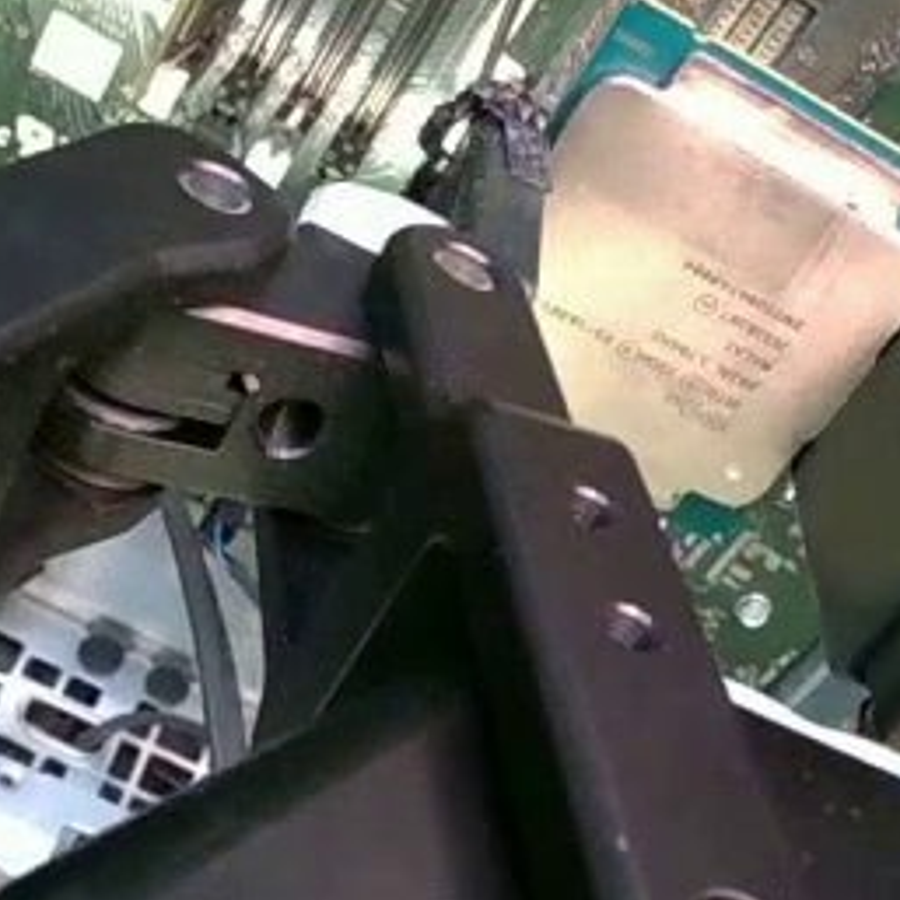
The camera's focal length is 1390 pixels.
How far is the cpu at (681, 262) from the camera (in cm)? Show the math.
Real span ≈ 4.2 cm
Endpoints: (549, 179), (864, 376)
Apparent span = √((864 − 549)² + (376 − 179)²) = 372 px
Distance from the camera = focal length × real span / apparent span = 1390 × 4.2 / 372 = 15.7 cm
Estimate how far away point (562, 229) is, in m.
0.148
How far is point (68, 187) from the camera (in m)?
0.099
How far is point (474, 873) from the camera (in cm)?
7.0
